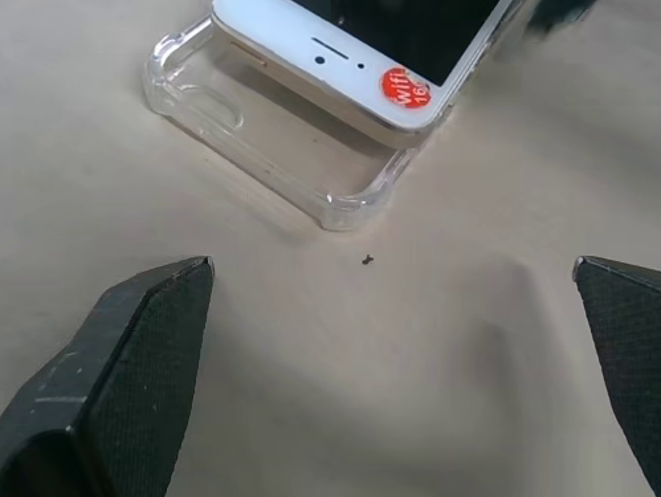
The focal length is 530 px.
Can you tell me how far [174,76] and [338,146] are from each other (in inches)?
1.70

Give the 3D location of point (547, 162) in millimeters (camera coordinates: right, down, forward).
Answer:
(56, -22, 131)

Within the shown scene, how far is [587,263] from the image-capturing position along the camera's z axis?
0.308ft

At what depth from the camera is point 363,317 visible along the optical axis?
0.360 feet

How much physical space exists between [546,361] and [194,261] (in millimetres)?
75

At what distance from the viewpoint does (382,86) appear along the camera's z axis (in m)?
0.115

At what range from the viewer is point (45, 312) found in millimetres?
101

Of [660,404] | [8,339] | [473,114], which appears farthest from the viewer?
[473,114]

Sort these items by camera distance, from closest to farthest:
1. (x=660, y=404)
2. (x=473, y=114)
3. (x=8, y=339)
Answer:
(x=660, y=404) < (x=8, y=339) < (x=473, y=114)

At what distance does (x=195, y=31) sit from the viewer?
130 millimetres

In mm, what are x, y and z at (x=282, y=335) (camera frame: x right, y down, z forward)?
(-10, 18, 106)

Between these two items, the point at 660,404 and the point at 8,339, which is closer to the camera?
the point at 660,404

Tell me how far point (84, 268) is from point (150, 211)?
18 millimetres

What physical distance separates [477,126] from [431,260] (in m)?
0.042

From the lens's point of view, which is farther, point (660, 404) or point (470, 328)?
point (470, 328)

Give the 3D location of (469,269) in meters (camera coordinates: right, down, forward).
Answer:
(0.032, 0.005, 0.117)

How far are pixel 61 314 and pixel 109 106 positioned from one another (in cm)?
5.1

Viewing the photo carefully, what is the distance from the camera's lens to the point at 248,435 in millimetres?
95

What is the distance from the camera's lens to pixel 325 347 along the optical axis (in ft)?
0.347

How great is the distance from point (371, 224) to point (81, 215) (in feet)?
0.204

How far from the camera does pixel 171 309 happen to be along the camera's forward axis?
80 millimetres

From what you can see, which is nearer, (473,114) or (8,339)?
(8,339)

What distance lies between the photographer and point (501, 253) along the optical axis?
119 mm
